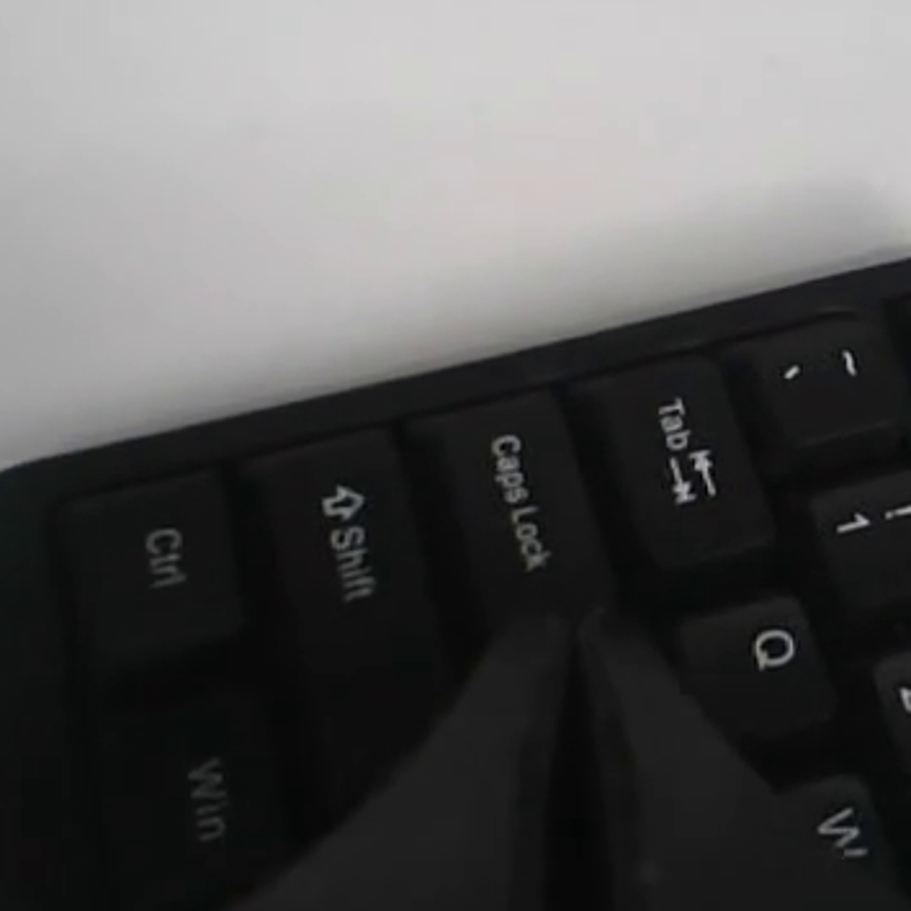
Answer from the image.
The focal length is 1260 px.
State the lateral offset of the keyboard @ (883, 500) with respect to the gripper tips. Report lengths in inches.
1.4 right
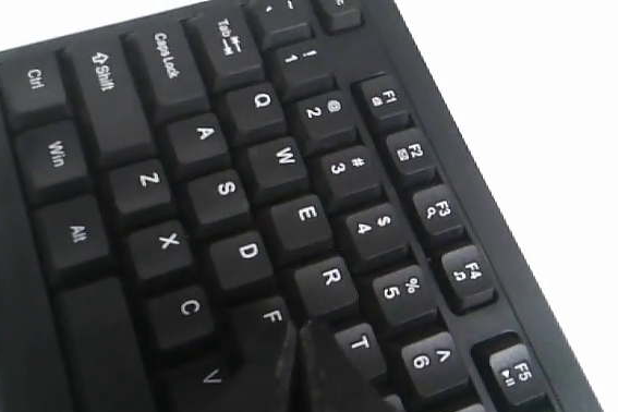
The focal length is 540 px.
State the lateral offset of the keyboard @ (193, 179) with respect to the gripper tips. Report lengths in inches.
1.1 left
